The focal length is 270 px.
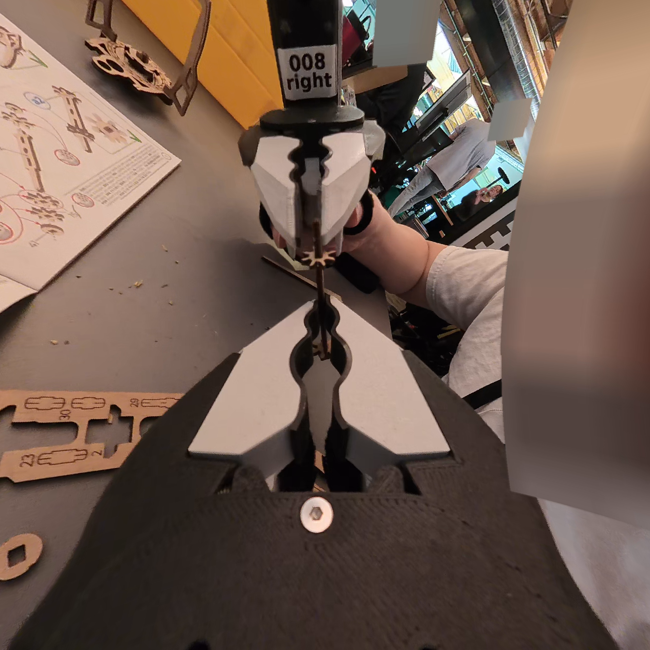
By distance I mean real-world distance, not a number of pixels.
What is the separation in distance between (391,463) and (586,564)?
243 millimetres

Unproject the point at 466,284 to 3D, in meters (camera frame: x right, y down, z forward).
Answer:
(0.187, -0.053, 0.361)

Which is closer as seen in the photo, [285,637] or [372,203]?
[285,637]

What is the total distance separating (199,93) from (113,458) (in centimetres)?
35.9

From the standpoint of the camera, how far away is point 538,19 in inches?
167.20

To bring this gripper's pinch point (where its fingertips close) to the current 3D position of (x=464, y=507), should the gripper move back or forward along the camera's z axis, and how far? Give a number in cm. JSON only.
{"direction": "back", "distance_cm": 9.8}

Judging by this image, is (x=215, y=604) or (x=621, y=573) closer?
(x=215, y=604)

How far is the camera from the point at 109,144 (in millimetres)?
170

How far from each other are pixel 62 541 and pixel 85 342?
69 mm

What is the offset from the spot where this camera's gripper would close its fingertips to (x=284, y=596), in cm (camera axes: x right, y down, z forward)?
(-0.6, 5.5, -11.2)

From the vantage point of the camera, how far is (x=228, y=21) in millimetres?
264

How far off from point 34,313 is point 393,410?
139 millimetres

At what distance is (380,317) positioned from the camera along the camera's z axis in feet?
1.21

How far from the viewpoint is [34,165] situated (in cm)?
13.1

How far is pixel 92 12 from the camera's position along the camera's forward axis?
0.638ft

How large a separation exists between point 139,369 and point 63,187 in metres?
0.10

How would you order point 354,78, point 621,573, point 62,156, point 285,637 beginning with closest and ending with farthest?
1. point 285,637
2. point 62,156
3. point 621,573
4. point 354,78

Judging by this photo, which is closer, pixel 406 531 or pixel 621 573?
pixel 406 531

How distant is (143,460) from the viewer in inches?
2.50

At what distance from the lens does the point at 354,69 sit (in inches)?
37.31

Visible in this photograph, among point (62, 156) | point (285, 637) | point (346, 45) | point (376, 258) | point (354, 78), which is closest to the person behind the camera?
point (285, 637)

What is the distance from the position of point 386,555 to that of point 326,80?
0.847ft

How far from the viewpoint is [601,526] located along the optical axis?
184 mm

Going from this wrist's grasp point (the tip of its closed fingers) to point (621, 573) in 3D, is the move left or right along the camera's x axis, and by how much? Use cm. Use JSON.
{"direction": "right", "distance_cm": 18.7}

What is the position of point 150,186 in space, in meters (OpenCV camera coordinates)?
(-0.113, -0.089, 0.176)

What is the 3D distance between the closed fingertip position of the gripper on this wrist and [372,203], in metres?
0.08

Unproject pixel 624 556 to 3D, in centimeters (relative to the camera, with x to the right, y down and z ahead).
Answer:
(18.9, 14.6, 17.2)
